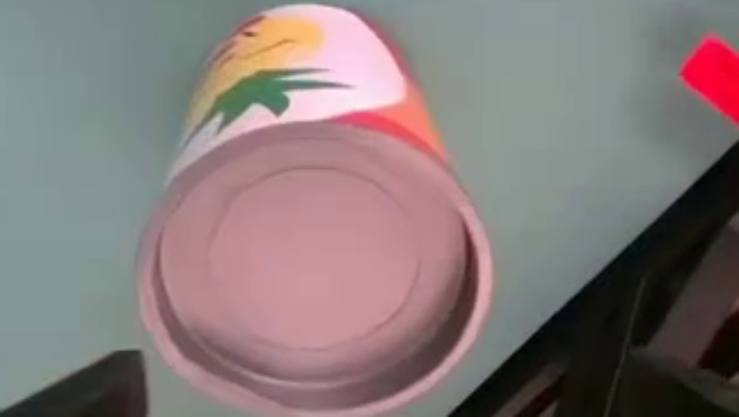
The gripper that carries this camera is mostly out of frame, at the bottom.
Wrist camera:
What vertical jog, in the tool frame, puts the fingertips in line with the pineapple-labelled can in cm? Answer in a sentence. Answer: According to the wrist camera, the pineapple-labelled can sits relative to the claw's center line at 1.2 cm up.
Tell me the sideways distance I'd have to cover to line up with the pineapple-labelled can. (in cm) Answer in a sentence. Answer: Measured left/right from the fingertips, the pineapple-labelled can sits 1.6 cm left.
How much approach distance remains between the fingertips and the pineapple-labelled can in cm? Answer in a sentence. Answer: Along where the gripper points, the separation between its tips and the pineapple-labelled can is 4.5 cm.
